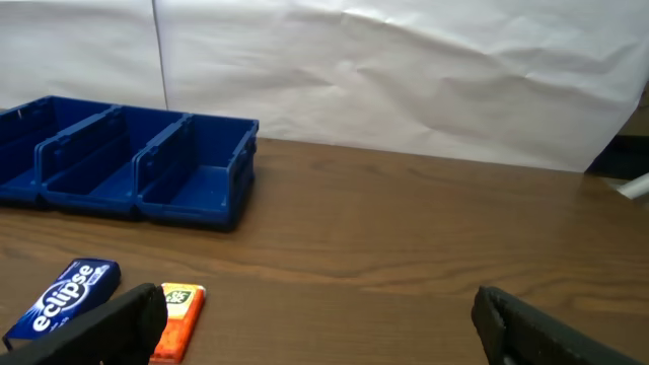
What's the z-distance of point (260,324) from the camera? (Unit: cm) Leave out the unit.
27.7

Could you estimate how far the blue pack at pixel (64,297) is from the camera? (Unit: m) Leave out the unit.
0.250

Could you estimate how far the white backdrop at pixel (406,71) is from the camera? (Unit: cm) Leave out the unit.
54.0

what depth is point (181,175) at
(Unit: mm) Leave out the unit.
429

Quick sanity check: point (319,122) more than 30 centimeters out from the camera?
Yes

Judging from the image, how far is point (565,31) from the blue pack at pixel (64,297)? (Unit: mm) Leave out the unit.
705

